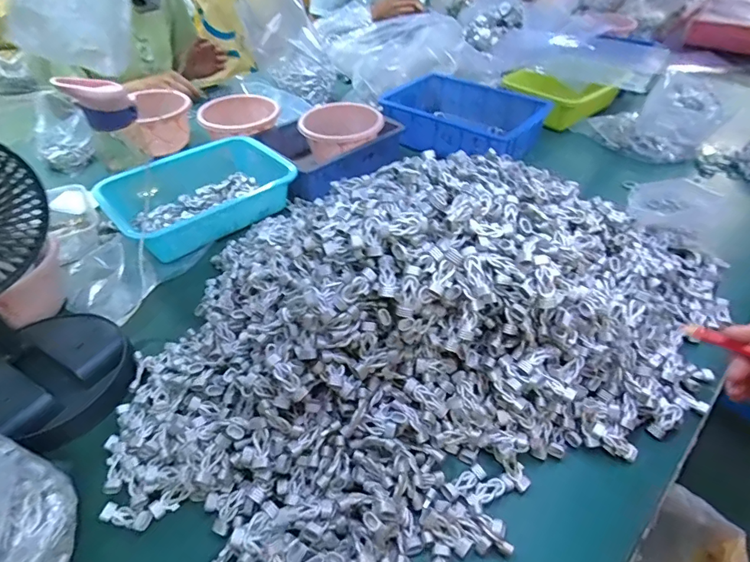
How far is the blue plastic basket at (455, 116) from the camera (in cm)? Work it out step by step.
Endpoints: (379, 101), (538, 138)
Physical span ≈ 32.2 cm
Span in pixels = √((538 − 379)² + (138 − 101)²) = 163 px
Focal length ≈ 430 px
Distance from the camera = focal length × physical span ÷ span in pixels = 430 × 32.2 ÷ 163 = 84.9 cm
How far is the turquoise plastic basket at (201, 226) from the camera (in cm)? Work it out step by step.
Endpoints: (117, 227), (295, 166)
Physical span ≈ 30.2 cm
Span in pixels = √((295 − 117)² + (227 − 166)²) = 188 px
Distance from the camera = focal length × physical span ÷ span in pixels = 430 × 30.2 ÷ 188 = 69.1 cm
